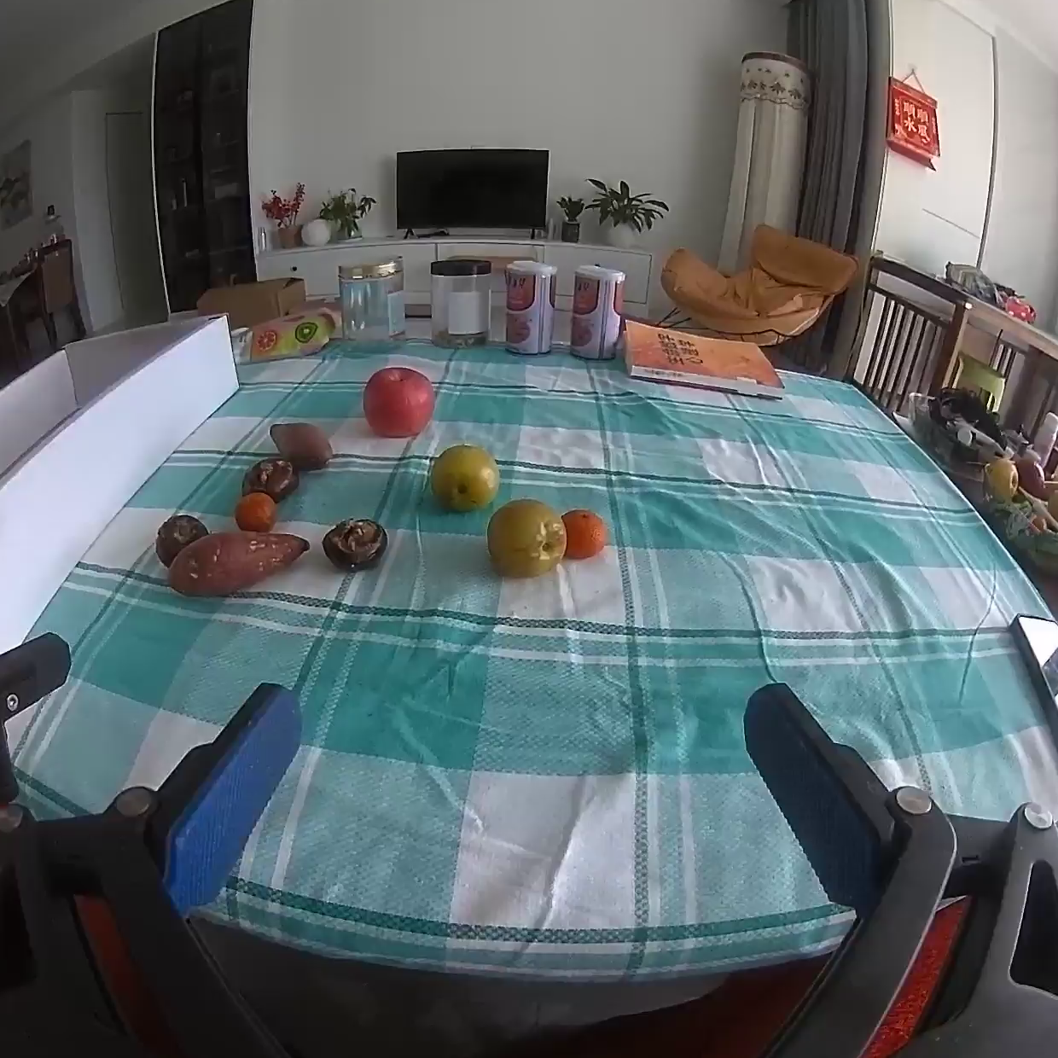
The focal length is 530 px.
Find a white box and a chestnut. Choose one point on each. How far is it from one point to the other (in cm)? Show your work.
White box: at (78, 439), depth ≈ 30.4 cm
Chestnut: at (352, 543), depth ≈ 31.4 cm
Offset in the image plane ≈ 26.1 cm
Depth offset = 31.4 - 30.4 = 1.0 cm
Straight-line distance = √(offset in the image plane² + depth offset²) = √(26.1² + 1.0²) = 26.1 cm
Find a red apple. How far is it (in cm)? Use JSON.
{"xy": [400, 397], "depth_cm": 44.4}
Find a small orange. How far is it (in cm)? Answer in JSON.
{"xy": [585, 531], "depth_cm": 34.1}
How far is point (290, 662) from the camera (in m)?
0.266
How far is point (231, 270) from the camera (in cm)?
269.6
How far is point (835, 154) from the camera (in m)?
1.671
